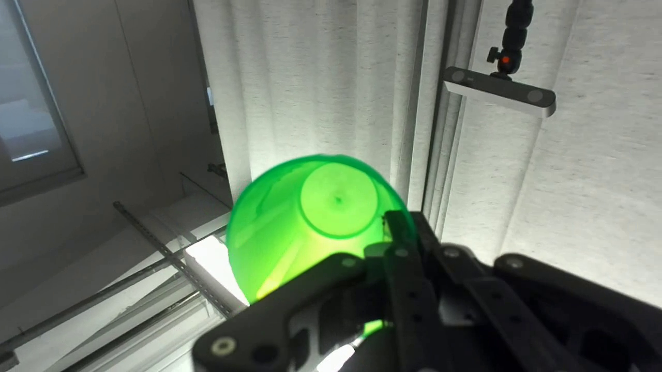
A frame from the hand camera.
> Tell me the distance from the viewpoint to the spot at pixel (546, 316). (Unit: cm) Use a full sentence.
Along the camera's viewing axis, the spot at pixel (546, 316) is 11cm out.
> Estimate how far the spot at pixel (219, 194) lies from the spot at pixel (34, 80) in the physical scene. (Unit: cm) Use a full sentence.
Taking depth into account, the spot at pixel (34, 80) and the spot at pixel (219, 194) are 129cm apart.
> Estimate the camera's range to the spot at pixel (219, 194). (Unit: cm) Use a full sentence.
Seen from the camera, the spot at pixel (219, 194) lies at a depth of 282cm.
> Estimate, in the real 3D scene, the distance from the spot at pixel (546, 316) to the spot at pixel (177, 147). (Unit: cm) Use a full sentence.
The segment joining the spot at pixel (546, 316) and the spot at pixel (177, 147) has a length of 312cm.
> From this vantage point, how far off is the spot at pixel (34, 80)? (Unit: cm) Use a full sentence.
Measured from the camera, the spot at pixel (34, 80) is 227cm away.
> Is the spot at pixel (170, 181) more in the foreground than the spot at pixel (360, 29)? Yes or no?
no
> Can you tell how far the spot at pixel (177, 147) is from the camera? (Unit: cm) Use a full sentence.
The distance from the camera to the spot at pixel (177, 147) is 294cm.
